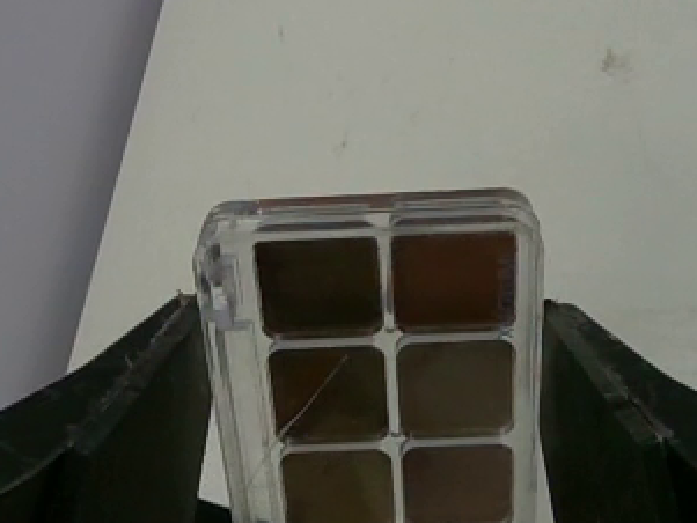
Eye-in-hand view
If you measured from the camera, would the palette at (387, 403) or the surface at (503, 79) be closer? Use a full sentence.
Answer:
Between the surface at (503, 79) and the palette at (387, 403), the nearer to the camera turns out to be the palette at (387, 403).
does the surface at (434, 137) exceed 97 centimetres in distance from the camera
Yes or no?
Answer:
no
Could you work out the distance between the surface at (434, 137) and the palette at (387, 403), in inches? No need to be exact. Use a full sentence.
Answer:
The distance separating the surface at (434, 137) and the palette at (387, 403) is roughly 15 inches.
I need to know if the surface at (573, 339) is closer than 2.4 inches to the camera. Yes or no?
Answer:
no
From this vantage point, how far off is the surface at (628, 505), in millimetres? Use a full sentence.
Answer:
Along the camera's viewing axis, the surface at (628, 505) is 94 millimetres out.
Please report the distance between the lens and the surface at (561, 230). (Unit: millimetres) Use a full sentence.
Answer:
The distance between the lens and the surface at (561, 230) is 442 millimetres.
